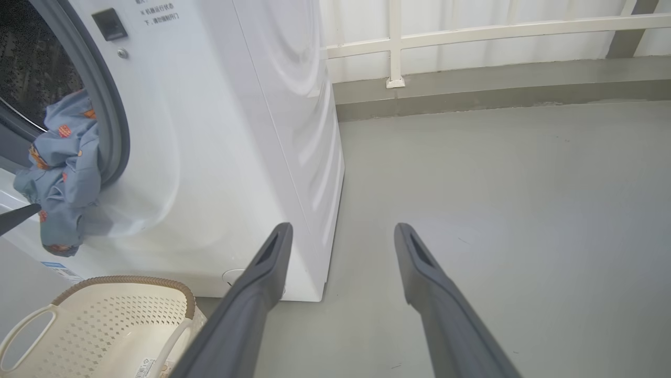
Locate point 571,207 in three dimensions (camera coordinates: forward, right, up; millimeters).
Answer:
(516, 490, -38)

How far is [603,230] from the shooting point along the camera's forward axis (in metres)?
0.463

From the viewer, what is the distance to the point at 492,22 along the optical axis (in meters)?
0.834

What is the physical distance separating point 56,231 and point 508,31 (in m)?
1.206

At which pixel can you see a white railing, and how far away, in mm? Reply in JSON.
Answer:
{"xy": [472, 32], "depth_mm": 825}

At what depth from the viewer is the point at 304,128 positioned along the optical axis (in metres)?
0.379

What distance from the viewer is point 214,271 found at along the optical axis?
0.411m

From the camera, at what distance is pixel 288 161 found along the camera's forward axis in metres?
0.315

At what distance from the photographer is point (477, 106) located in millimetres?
854

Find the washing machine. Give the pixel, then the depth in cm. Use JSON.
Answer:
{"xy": [219, 147], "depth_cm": 24.4}

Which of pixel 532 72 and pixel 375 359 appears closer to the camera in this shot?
pixel 375 359

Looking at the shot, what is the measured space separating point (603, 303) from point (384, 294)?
0.334 m

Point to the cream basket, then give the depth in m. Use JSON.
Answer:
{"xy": [105, 320], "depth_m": 0.449}

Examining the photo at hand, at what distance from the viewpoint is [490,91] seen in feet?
2.701

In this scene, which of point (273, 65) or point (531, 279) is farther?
point (531, 279)

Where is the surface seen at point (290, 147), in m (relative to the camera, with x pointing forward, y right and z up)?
(0.319, -0.056, 0.051)

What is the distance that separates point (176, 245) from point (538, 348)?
53.6cm

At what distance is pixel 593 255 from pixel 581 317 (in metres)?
0.132

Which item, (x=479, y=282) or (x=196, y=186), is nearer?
(x=196, y=186)

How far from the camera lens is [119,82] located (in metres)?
0.231
